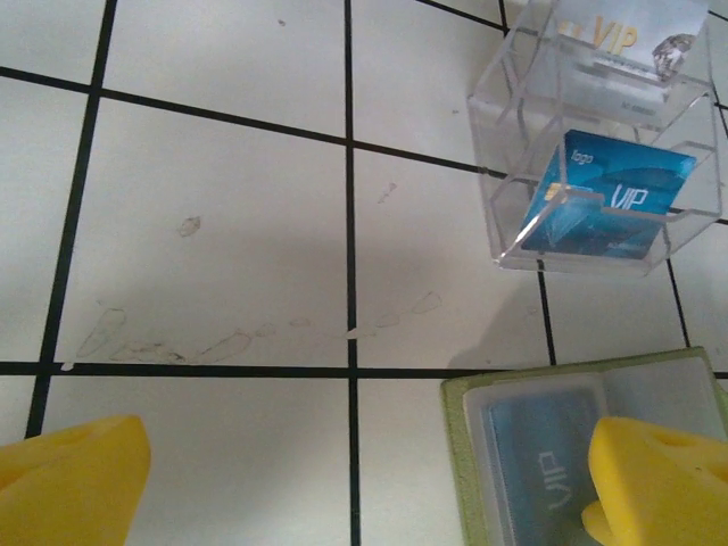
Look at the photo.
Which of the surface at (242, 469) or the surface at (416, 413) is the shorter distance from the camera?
the surface at (242, 469)
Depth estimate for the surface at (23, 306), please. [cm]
13.7 centimeters
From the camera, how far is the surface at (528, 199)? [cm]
21.4 centimeters
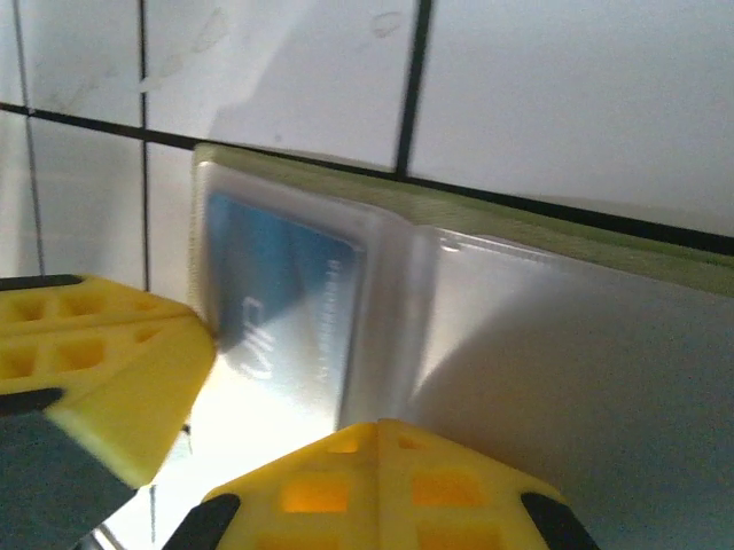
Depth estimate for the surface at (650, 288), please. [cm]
6.5 centimeters
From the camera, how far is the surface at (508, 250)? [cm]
7.5 centimeters
